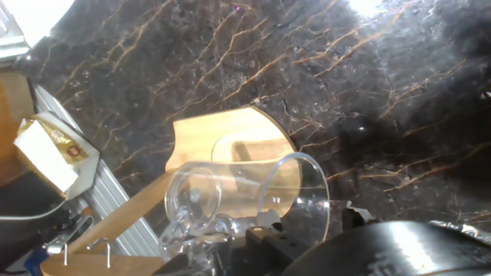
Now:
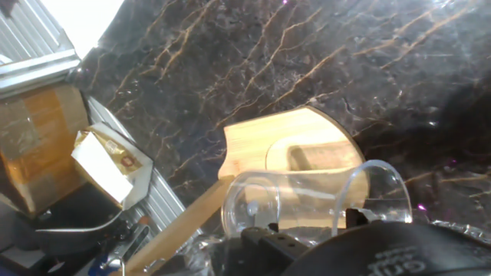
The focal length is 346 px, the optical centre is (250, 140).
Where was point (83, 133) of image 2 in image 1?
[28, 121]
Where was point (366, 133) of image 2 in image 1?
[301, 132]
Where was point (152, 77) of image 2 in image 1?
[103, 70]
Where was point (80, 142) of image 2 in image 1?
[24, 130]
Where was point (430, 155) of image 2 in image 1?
[353, 154]
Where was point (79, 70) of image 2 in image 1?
[28, 57]
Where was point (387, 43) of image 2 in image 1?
[321, 54]
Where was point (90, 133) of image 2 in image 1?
[36, 122]
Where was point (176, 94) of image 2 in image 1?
[128, 88]
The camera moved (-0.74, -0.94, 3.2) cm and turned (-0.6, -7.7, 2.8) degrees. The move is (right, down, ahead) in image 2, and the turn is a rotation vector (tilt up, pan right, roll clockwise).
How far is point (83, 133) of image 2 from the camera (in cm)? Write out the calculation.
In image 1: (28, 121)
Lens distortion: small
With the camera's turn undone = (28, 121) rotated by (0.6, 7.7, -2.8) degrees = (88, 128)
Shift in x = 88 − 83 = 5 px, too small to triangulate
Estimated depth ≈ 55.0 cm
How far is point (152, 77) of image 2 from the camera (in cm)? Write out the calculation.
In image 1: (103, 70)
Lens distortion: small
With the camera's turn undone = (103, 70) rotated by (0.6, 7.7, -2.8) degrees = (152, 75)
Shift in y = 75 − 77 = -2 px, too small to triangulate
Estimated depth ≈ 47.6 cm
